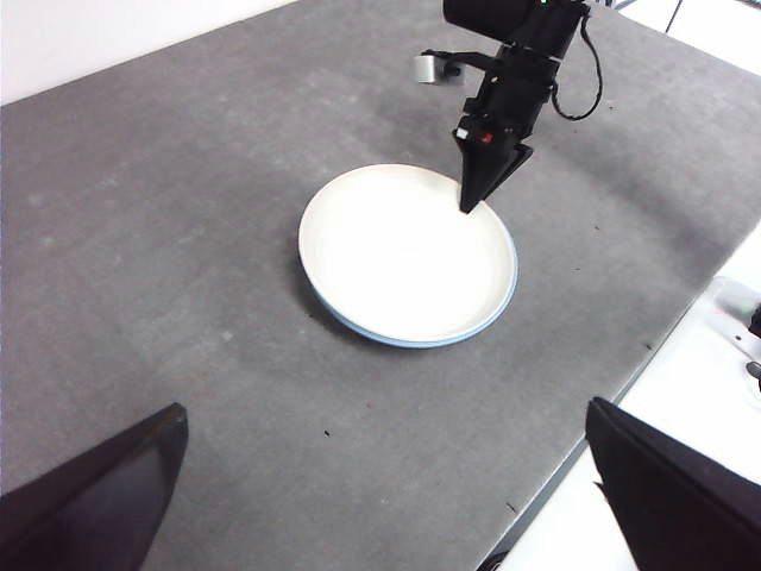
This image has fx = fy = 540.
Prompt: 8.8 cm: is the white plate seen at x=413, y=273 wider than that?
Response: Yes.

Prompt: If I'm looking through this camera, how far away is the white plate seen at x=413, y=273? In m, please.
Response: 0.536 m.

